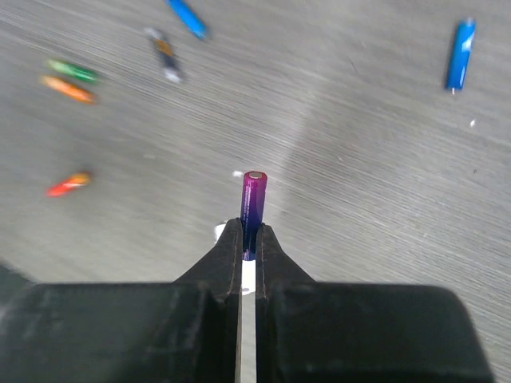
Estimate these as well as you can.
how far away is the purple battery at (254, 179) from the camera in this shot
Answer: 5.4 in
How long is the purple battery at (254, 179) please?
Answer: 1.6 in
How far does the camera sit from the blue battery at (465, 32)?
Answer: 7.7 in
